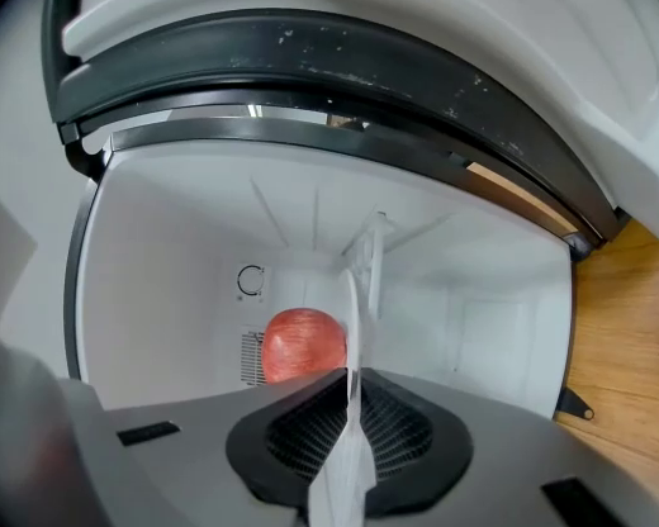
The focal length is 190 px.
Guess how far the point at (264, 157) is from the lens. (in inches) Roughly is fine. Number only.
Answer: 4
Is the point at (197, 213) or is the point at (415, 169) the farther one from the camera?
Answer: point at (197, 213)
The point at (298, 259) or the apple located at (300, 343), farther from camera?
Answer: point at (298, 259)
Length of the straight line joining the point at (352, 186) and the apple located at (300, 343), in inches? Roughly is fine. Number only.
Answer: 4
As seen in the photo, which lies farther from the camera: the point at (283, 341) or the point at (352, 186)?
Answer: point at (283, 341)
